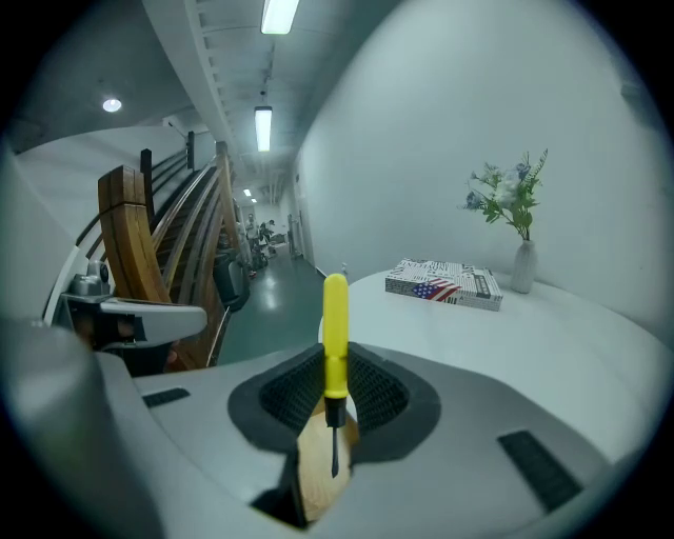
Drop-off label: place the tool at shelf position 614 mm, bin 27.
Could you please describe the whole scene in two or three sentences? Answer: A gripper holds a yellow-handled tool in front of a white round-edged table, on which there are a newspaper-patterned box and a vase of flowers. To the left, a long corridor with a green floor stretches away past a wooden structure with railings. Ceiling lights run along the corridor.
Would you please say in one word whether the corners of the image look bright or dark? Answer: Dark
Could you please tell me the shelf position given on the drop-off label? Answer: The shelf position on the label is 614 mm.
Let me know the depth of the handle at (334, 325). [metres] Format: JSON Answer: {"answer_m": 0.108}
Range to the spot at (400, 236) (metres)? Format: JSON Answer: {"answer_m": 0.791}
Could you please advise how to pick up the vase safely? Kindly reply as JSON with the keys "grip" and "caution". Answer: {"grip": "Hold the body of the vase gently but firmly and keep it upright", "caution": "Avoid squeezing hard or knocking the stems, as it could tip over or break"}
